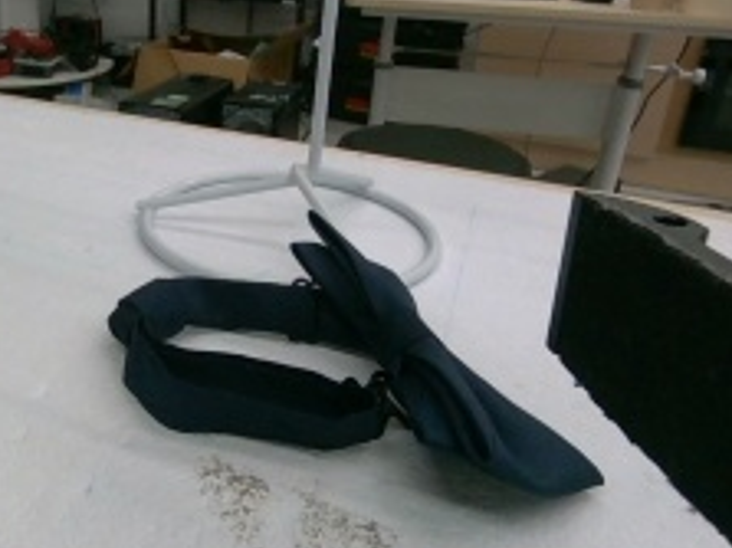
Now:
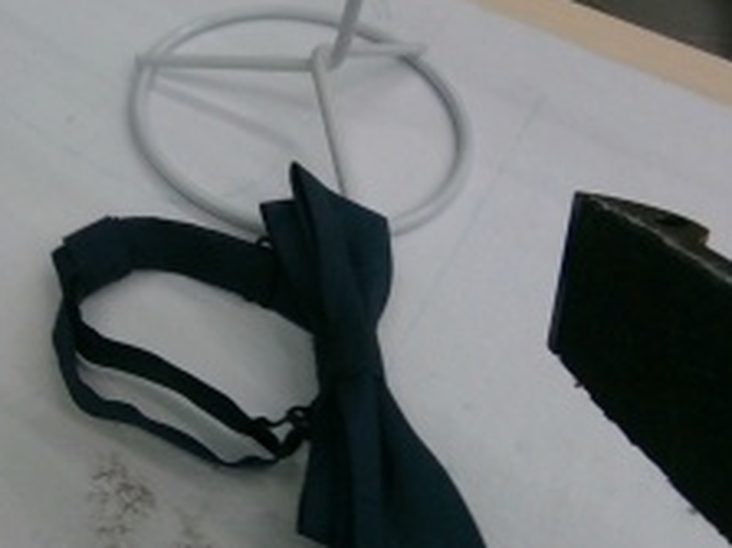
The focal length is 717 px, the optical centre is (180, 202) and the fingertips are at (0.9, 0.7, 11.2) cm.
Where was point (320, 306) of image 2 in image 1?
[368, 309]
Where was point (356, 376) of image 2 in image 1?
[422, 339]
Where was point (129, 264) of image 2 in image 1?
[184, 314]
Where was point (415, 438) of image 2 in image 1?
[490, 386]
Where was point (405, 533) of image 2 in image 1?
[516, 456]
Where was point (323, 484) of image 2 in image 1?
[430, 410]
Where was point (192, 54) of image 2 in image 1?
[184, 195]
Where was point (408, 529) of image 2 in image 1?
[518, 453]
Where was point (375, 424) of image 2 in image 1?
[456, 368]
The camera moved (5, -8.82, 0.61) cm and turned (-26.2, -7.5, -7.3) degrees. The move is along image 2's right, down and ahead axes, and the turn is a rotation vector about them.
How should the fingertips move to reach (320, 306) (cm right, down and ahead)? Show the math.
In image 1: (368, 309)
Lens distortion: small
With the camera's turn undone = (368, 309) rotated by (26.2, 7.5, 7.3) degrees = (487, 3)
Shift in y = 3 - 306 = -303 px
Pixels from centre = 3 - 202 = -199 px
Depth = (focal length * move down - pixels from centre * move ahead) / shift = (717 * (-8.82) - (-199) * 0.61) / (-303) = (-6323.94 - (-121.39)) / (-303) = -6202.55 / (-303) = 20.5 cm
Right of the camera = (x - centre x) * depth / focal length = (320 - 180) * 20.5 / 717 = 4.0 cm
Down from the camera = (y - centre y) * depth / focal length = (306 - 202) * 20.5 / 717 = 3.0 cm
Offset = (right, down, depth) - fingertips = (4.0, 3.0, 20.5) - (0.9, 0.7, 11.2) = (3.1, 2.3, 9.3) cm
Would the fingertips close on that exact spot? no
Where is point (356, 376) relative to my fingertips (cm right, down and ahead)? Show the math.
In image 1: (422, 339)
Lens distortion: small
With the camera's turn undone = (422, 339) rotated by (26.2, 7.5, 7.3) degrees = (537, 42)
Shift in y = 42 - 376 = -334 px
Pixels from centre = 42 - 202 = -160 px
Depth = (focal length * move down - pixels from centre * move ahead) / shift = (717 * (-8.82) - (-160) * 0.61) / (-334) = (-6323.94 - (-97.6)) / (-334) = -6226.34 / (-334) = 18.6 cm
Right of the camera = (x - centre x) * depth / focal length = (356 - 180) * 18.6 / 717 = 4.6 cm
Down from the camera = (y - centre y) * depth / focal length = (376 - 202) * 18.6 / 717 = 4.5 cm
Offset = (right, down, depth) - fingertips = (4.6, 4.5, 18.6) - (0.9, 0.7, 11.2) = (3.7, 3.8, 7.4) cm
Would the fingertips close on that exact spot? no
